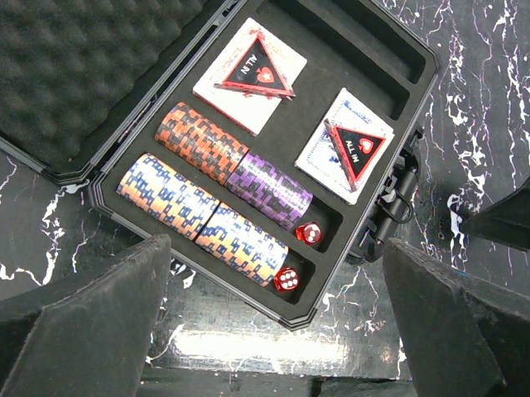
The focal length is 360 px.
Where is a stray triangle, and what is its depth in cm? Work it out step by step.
Pixel: (254, 76)
Edge pixels: (238, 59), (284, 97)
Apparent size = sqrt((284 - 238)^2 + (97 - 59)^2) = 60 px
True size ≈ 5.1 cm
Depth = focal length * true size / apparent size = 360 * 5.1 / 60 = 30.6 cm
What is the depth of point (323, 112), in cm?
33.3
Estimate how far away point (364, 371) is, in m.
0.367
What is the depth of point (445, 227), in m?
0.426
